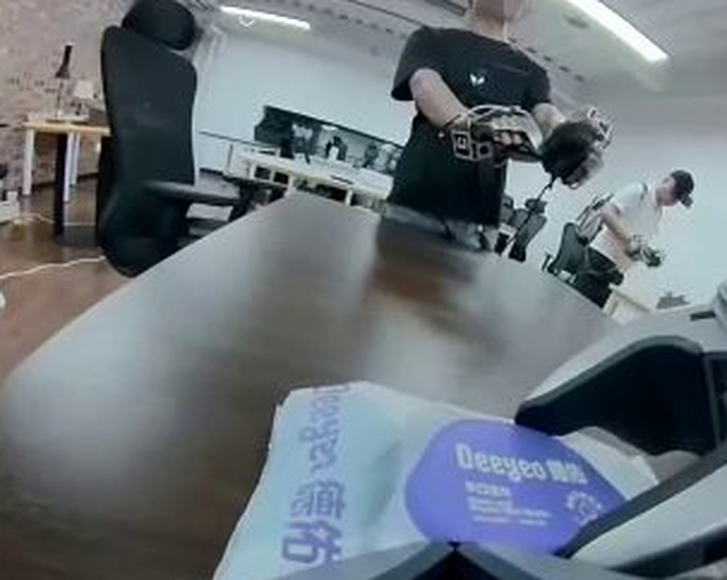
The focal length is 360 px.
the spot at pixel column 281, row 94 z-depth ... 17.2 ft
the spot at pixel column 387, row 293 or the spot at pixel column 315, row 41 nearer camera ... the spot at pixel column 387, row 293
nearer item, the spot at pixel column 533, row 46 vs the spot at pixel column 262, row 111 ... the spot at pixel column 533, row 46
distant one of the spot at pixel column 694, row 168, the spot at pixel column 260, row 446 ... the spot at pixel column 694, row 168
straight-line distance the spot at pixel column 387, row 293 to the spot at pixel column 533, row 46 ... 16.2 ft
